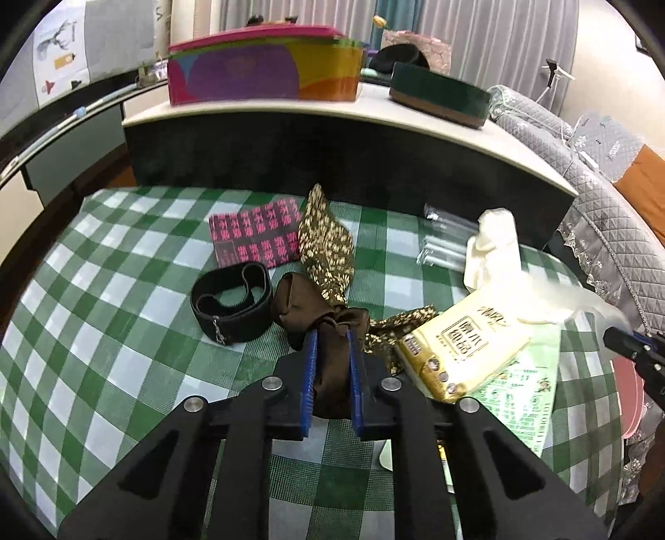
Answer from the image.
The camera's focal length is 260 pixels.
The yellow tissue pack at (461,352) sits 4.8 in from the camera.
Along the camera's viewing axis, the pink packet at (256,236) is 7.7 in out.
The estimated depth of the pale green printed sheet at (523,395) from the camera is 4.3 in.
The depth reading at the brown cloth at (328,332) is 4.5 in.
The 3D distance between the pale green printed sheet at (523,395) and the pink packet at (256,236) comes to 8.7 in.
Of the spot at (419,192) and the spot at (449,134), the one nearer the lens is the spot at (449,134).
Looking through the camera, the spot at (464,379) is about 4.4 in away.
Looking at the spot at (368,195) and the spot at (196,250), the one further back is the spot at (368,195).
